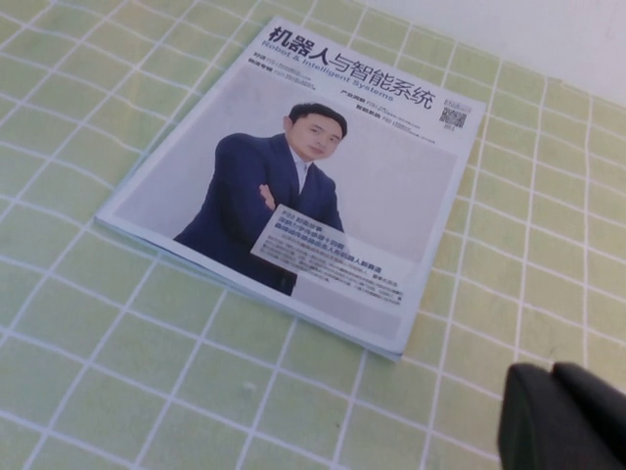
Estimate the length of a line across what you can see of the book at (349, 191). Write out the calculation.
Real size ≈ 21.2 cm
Edge pixels: (183, 118), (442, 233)
Size in the image = sqrt((442 - 183)^2 + (233 - 118)^2) = 283 px
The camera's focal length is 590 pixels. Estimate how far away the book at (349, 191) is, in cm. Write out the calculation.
Distance = focal length * real size / size in the image = 590 * 21.2 / 283 = 44.2 cm
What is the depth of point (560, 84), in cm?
59.2
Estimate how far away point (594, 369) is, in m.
0.399
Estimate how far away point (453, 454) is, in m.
0.341
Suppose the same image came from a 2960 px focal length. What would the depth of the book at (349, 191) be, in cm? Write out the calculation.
Distance = focal length * real size / size in the image = 2960 * 21.2 / 283 = 221.7 cm
